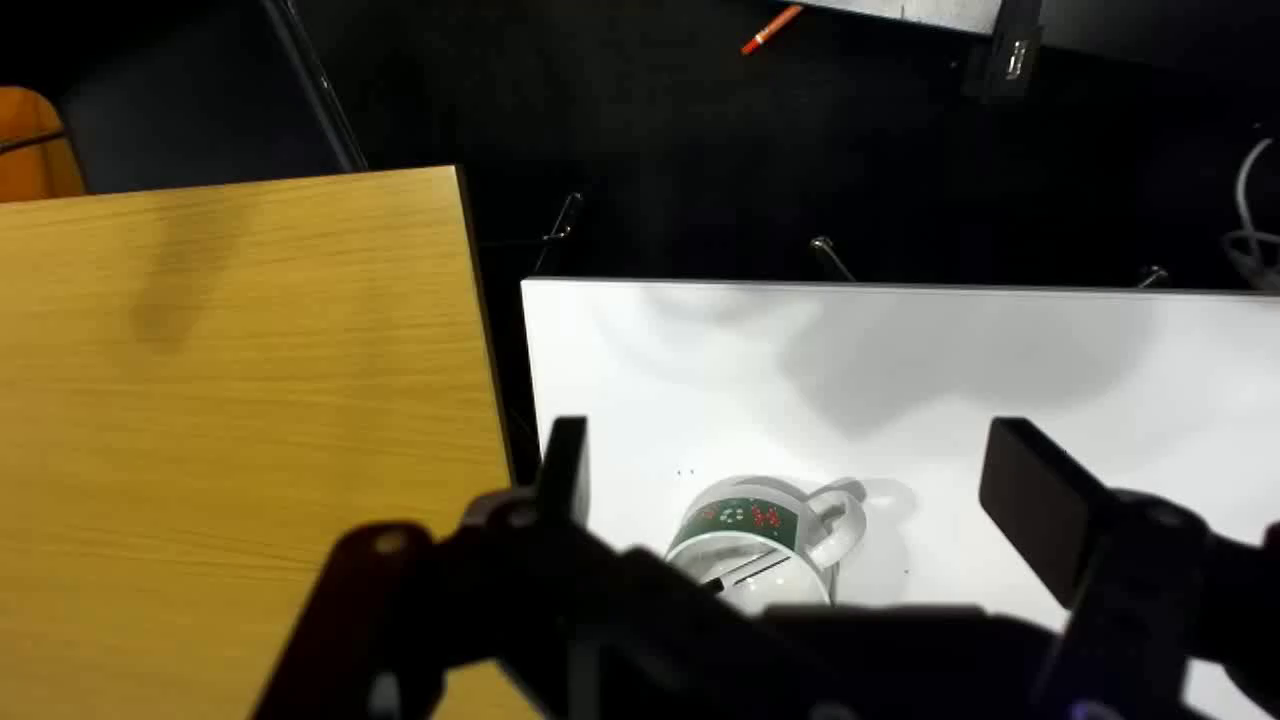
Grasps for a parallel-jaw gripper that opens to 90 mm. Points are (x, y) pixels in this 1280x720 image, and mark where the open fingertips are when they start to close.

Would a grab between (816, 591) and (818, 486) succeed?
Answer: Yes

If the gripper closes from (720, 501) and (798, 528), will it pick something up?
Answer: No

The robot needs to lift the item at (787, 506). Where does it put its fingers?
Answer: [[758, 549], [759, 478]]

